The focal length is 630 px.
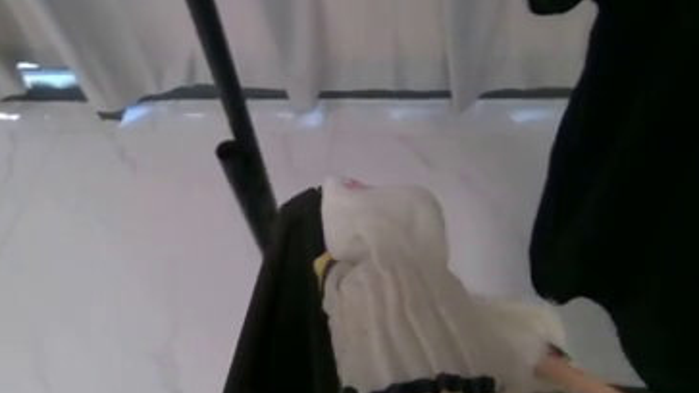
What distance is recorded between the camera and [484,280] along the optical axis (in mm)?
1312

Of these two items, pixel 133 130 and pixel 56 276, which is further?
pixel 133 130

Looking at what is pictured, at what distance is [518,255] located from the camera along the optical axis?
1.347 metres

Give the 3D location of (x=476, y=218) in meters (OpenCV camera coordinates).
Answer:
(0.276, 0.052, 1.413)

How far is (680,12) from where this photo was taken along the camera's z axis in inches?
19.72

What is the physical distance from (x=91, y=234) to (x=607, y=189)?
4.042 ft

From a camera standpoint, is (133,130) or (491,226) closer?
(491,226)

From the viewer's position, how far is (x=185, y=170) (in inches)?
62.57

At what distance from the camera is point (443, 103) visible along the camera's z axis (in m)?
1.613

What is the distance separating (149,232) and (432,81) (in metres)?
0.790

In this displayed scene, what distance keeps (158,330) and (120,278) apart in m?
0.181

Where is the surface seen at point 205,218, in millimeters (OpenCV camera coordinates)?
(-350, 56, 1490)

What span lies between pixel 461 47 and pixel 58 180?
108.0cm

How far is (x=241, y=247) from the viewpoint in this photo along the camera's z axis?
142.6cm

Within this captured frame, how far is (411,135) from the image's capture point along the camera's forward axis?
1572 mm

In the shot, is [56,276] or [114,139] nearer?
[56,276]

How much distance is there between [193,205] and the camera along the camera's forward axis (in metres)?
1.519

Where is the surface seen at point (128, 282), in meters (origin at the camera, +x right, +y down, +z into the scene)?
(-0.514, 0.201, 1.397)

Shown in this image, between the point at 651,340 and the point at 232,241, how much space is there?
3.057 ft

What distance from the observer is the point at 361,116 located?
5.334 feet

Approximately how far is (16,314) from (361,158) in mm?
904
